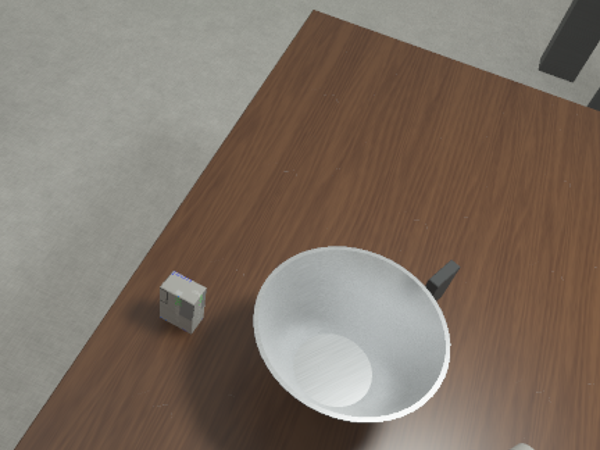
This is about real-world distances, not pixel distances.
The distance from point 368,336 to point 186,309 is 17.7 cm.
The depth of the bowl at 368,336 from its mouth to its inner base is 8.0 cm.
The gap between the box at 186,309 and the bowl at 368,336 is 6.1 cm.
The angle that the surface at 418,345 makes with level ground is 62 deg.
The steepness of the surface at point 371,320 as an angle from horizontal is 61 deg.
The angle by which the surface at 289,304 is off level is 62 deg.
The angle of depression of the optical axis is 49 deg.
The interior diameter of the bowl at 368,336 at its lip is 16.3 cm.
